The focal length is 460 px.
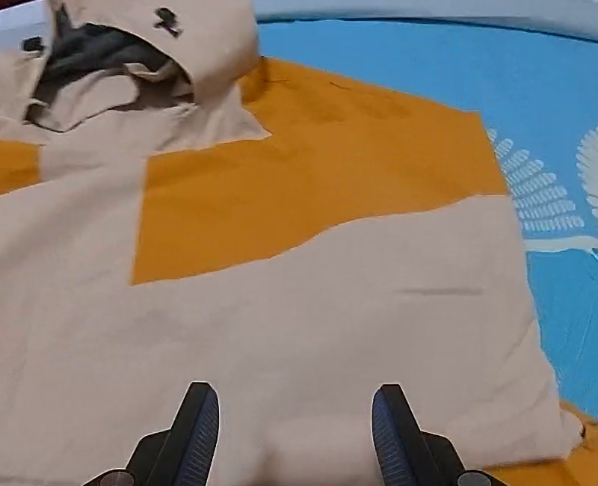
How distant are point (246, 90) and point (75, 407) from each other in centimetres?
25.1

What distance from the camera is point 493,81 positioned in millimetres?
430

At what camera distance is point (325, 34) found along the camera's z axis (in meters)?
0.459

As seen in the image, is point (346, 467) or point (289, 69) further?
point (289, 69)

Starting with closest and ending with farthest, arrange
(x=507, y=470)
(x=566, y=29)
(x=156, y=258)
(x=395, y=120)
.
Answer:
(x=507, y=470) < (x=156, y=258) < (x=395, y=120) < (x=566, y=29)

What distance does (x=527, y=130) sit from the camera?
1.256 ft

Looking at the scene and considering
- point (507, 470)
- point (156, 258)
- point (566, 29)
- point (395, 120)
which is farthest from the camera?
point (566, 29)

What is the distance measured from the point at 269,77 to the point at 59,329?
26.7cm

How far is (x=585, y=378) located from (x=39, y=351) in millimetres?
327

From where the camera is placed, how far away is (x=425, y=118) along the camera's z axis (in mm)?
348

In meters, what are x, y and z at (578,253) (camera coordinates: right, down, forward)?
(0.207, 0.004, 0.298)

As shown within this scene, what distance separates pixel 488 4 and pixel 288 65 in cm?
35.0

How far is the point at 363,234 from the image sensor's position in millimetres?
260

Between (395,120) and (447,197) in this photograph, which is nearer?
(447,197)

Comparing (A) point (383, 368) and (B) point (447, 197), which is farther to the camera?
(B) point (447, 197)

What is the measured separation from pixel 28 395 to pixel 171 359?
0.085m

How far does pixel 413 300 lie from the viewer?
0.243m

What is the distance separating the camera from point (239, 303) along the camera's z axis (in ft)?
0.804

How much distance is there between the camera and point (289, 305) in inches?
9.70

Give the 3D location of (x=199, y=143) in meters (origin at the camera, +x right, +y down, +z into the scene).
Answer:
(-0.072, -0.072, 0.323)

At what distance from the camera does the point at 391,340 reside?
239mm

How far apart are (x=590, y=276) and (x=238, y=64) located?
303 millimetres

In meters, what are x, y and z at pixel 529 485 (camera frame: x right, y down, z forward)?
(0.120, 0.123, 0.192)
